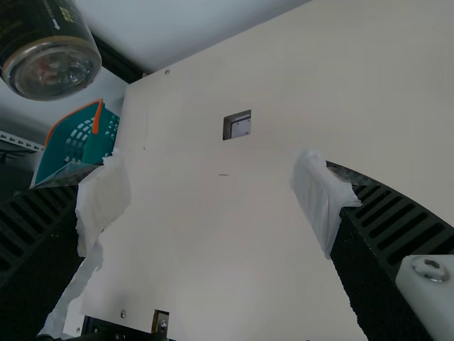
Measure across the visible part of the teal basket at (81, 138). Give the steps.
Real size ≈ 26.5 cm
Opposite edges: (41, 159), (118, 120)
Size in the image = sqrt((118 - 41)^2 + (159 - 120)^2) = 86 px
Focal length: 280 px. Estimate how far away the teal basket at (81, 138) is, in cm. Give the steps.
Depth = focal length * real size / size in the image = 280 * 26.5 / 86 = 86.3 cm
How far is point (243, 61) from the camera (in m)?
0.568
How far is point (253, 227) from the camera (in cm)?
45.1
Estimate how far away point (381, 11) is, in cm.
43.2
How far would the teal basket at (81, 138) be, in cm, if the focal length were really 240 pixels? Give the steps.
Depth = focal length * real size / size in the image = 240 * 26.5 / 86 = 74.0 cm
